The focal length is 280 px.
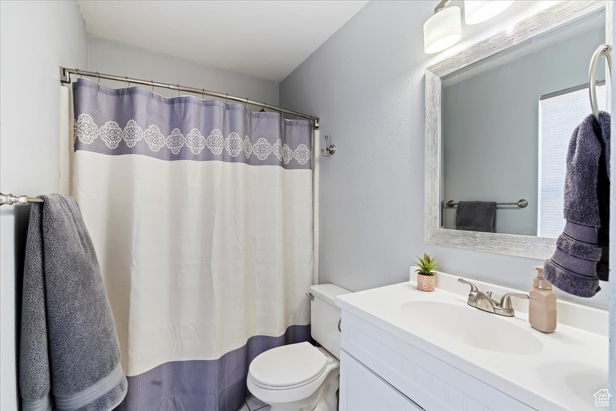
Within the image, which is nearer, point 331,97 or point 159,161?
point 159,161

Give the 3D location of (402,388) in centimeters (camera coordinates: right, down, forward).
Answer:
(27, 53, 80)

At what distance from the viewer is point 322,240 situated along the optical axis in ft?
6.49

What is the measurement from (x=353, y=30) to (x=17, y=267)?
188cm

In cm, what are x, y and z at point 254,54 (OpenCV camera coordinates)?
(-40, -113, 208)

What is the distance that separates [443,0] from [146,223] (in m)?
1.68

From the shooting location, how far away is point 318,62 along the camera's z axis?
200 centimetres

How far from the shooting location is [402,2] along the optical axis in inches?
52.9

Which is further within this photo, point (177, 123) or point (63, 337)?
point (177, 123)

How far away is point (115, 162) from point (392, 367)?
5.14ft

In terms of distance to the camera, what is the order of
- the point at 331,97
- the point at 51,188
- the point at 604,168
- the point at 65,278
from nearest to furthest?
the point at 604,168 < the point at 65,278 < the point at 51,188 < the point at 331,97

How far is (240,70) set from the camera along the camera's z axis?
7.64ft

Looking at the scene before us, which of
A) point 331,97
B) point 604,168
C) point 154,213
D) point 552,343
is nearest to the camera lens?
point 604,168

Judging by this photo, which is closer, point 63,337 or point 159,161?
point 63,337

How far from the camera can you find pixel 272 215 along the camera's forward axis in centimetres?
182

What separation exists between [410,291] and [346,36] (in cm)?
152

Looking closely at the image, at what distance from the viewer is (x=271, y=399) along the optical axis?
1.30 metres

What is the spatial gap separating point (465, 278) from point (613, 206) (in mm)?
869

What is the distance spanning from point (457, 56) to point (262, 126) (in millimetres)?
1173

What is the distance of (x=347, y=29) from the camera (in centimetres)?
171

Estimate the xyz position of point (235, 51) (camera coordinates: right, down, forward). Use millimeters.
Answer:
(-534, -1138, 2049)

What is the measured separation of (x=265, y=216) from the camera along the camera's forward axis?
1.82 metres

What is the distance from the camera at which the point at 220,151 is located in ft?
5.42
